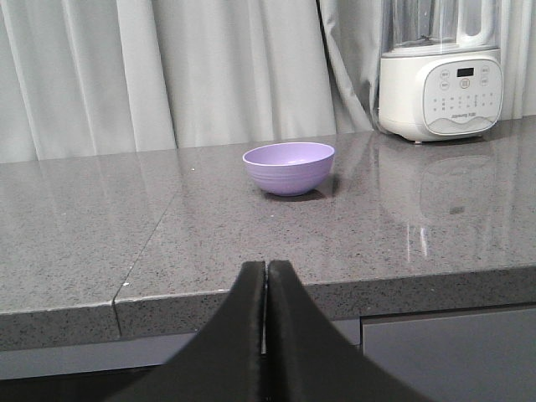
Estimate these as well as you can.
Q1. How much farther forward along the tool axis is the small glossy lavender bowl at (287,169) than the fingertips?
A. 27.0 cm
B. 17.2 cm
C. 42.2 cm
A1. C.

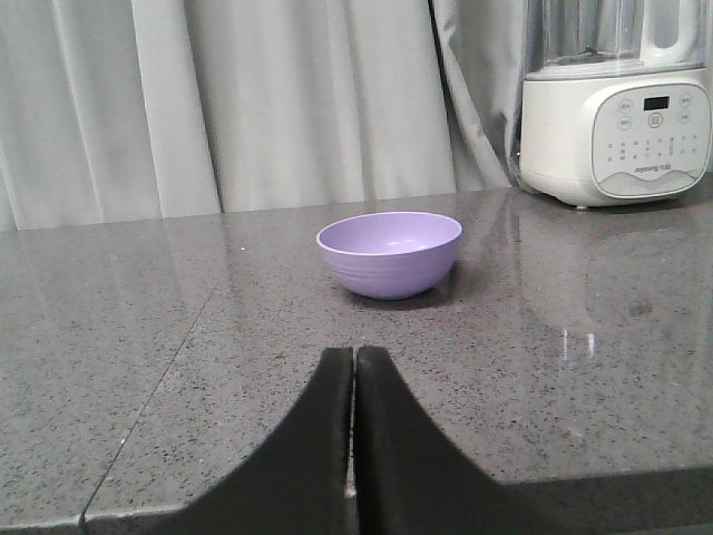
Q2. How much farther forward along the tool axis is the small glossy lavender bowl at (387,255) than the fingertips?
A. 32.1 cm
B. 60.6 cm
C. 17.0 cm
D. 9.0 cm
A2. A.

